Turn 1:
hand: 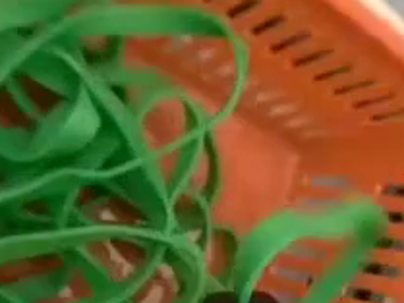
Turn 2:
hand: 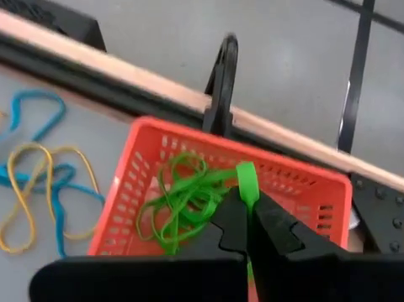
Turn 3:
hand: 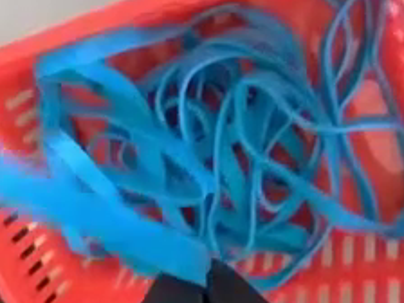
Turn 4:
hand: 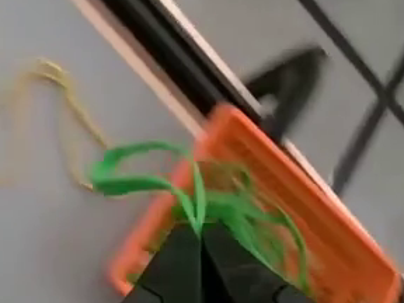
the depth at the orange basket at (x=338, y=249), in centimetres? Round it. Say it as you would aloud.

Twenty-nine centimetres.

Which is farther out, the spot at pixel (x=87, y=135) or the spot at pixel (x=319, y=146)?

The spot at pixel (x=319, y=146).

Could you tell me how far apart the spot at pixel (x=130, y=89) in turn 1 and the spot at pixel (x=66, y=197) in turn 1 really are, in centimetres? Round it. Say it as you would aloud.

Three centimetres.

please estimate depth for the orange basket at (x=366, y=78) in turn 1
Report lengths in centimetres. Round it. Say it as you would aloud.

Fifteen centimetres.

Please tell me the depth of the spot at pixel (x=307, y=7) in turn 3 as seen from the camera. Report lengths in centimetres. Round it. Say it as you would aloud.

Eighteen centimetres.

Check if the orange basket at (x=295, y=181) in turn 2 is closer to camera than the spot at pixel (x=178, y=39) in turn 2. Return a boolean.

True

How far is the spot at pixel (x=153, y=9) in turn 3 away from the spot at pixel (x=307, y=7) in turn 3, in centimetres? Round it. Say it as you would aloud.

Six centimetres.

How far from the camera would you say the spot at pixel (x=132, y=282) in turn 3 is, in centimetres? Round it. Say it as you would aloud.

Twenty-two centimetres.

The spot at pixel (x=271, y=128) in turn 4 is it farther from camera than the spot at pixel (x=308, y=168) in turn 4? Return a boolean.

False

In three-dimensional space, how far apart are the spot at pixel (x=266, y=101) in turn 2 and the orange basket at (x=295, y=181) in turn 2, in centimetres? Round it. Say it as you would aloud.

One hundred thirteen centimetres.

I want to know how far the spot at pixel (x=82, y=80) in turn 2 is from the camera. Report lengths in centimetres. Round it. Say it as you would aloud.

Twenty-two centimetres.

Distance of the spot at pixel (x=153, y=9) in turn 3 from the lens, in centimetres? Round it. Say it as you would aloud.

Fourteen centimetres.

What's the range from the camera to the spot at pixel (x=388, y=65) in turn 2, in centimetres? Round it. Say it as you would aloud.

One hundred forty-five centimetres.

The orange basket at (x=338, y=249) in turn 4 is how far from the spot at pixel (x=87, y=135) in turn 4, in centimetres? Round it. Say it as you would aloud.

Seventeen centimetres.

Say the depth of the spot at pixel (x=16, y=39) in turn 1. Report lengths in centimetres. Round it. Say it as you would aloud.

Twelve centimetres.

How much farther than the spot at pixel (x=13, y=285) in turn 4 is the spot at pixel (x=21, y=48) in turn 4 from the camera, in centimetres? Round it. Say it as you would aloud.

Three centimetres.

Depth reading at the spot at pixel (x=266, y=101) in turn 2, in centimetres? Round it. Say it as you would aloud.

One hundred twenty-eight centimetres.

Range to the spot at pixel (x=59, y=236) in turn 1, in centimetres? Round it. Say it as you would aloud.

Thirteen centimetres.

